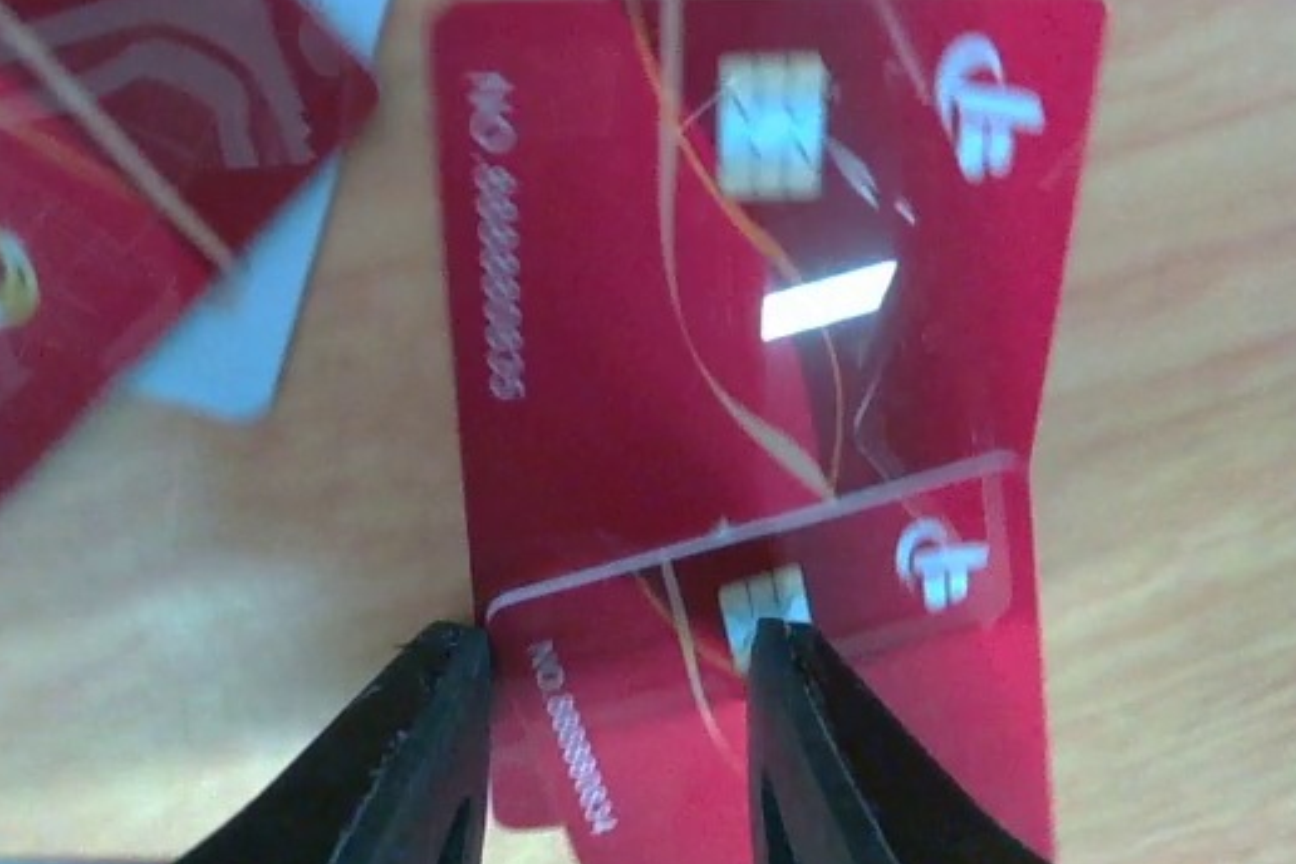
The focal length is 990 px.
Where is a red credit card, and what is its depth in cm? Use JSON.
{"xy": [757, 229], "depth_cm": 8.2}
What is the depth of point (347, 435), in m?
0.09
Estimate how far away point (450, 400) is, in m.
0.09
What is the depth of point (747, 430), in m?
0.09
